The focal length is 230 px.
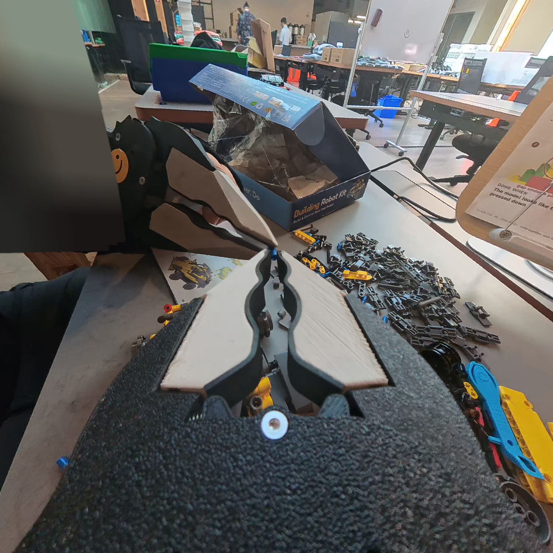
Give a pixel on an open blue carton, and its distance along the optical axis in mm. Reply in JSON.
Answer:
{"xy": [323, 206], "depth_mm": 428}

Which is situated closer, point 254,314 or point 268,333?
point 254,314

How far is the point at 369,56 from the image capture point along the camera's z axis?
2440mm

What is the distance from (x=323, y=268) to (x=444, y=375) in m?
0.18

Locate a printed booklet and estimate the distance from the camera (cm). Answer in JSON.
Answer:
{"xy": [194, 269], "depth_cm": 32.4}

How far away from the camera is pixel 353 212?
479 millimetres

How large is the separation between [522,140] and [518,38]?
6749mm

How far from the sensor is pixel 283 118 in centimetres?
31.2

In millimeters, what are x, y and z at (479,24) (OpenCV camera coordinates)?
(3931, -4891, 4495)

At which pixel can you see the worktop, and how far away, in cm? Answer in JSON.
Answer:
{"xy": [104, 329], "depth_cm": 25.2}

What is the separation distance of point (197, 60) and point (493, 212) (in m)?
0.84

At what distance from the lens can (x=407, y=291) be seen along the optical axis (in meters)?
0.32

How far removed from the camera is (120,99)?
13.767 ft

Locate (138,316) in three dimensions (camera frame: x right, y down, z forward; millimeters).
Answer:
(-159, 46, 266)

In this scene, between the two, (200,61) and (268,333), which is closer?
(268,333)

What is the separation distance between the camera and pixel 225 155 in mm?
505

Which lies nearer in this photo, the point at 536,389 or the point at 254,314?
the point at 254,314

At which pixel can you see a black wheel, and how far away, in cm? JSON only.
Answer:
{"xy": [439, 356], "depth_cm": 22.7}

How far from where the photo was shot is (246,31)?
160.53 inches

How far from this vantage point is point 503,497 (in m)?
0.04

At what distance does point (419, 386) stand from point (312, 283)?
0.178ft
